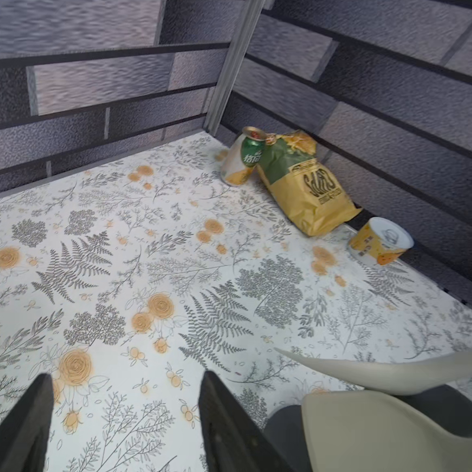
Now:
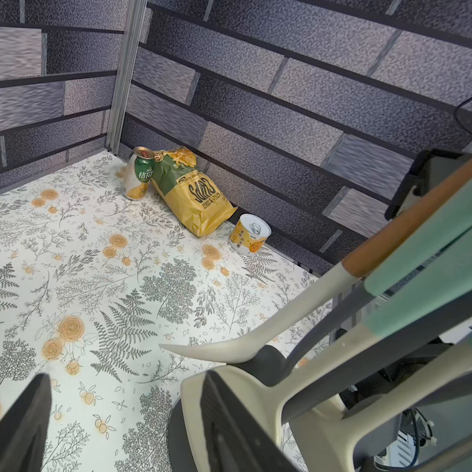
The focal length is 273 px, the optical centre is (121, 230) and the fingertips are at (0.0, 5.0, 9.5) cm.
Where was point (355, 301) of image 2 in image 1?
out of view
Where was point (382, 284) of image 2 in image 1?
out of view
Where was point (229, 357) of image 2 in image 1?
[385, 384]
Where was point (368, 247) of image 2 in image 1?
out of view
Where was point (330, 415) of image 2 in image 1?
out of view
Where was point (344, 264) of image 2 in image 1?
out of view
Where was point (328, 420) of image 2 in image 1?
out of view
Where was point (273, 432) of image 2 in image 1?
out of view
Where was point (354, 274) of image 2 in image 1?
out of view
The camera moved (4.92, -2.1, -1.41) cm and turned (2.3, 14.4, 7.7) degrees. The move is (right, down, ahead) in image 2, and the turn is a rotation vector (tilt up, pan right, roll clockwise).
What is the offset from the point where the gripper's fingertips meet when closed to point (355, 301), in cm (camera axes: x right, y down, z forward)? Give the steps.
Match in image 1: out of view, so can't triangulate
Depth by eye ~ 17.7 cm
Right of the camera ~ 15.2 cm
Down from the camera ~ 4.3 cm
Offset = (right, down, depth) - fingertips = (15.2, 4.3, 17.7) - (0.0, 5.0, 9.5) = (15.2, -0.7, 8.2) cm
Between the fingers? no
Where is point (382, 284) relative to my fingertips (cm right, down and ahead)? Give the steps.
Match in image 1: out of view, so can't triangulate
Depth by eye ~ 16.2 cm
Right of the camera ~ 15.5 cm
Down from the camera ~ 3.0 cm
Offset = (right, down, depth) - fingertips = (15.5, 3.0, 16.2) - (0.0, 5.0, 9.5) = (15.5, -2.0, 6.7) cm
Between the fingers? no
